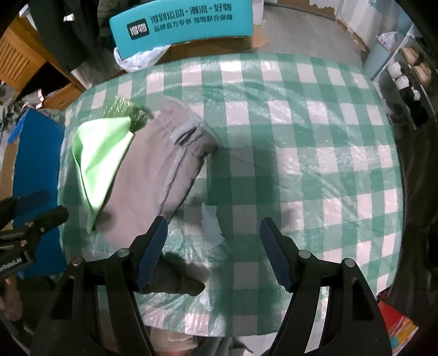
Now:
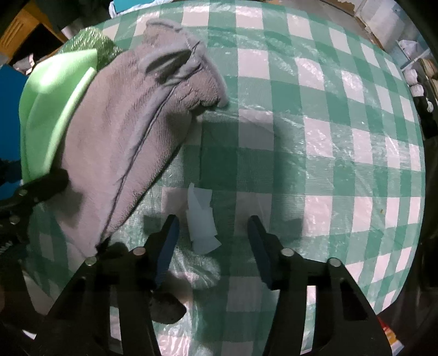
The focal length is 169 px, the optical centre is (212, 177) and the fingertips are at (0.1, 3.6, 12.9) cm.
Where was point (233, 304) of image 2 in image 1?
[238, 284]
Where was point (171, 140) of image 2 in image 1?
[190, 177]
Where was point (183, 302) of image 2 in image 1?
[203, 284]
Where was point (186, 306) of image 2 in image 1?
[205, 287]
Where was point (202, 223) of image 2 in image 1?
[211, 228]
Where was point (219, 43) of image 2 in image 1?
[212, 100]
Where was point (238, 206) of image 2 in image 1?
[234, 214]
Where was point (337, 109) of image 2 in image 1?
[303, 135]
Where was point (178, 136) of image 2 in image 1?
[193, 174]
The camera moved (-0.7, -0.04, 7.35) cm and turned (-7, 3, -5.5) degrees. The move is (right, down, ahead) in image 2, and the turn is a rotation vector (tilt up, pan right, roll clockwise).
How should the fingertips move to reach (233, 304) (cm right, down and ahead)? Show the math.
In image 1: (238, 284)
Lens distortion: too large to triangulate
Depth by eye: about 11.0 cm
Right of the camera: about 1.8 cm
Down from the camera: about 10.6 cm
From the fingertips = (right, down, depth) - fingertips = (1.8, 10.6, 11.0) - (0.1, 3.6, 12.9) = (1.7, 7.0, -1.9) cm
Between the fingers? no
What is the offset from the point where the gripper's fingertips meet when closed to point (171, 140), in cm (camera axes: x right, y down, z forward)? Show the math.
In image 1: (190, 177)
Lens distortion: too large to triangulate
Depth by eye: about 11.0 cm
Right of the camera: about -2.8 cm
Down from the camera: about -2.5 cm
From the fingertips = (right, down, depth) - fingertips = (-2.8, -2.5, 11.0) - (0.1, 3.6, 12.9) = (-2.9, -6.1, -1.9) cm
Between the fingers? no
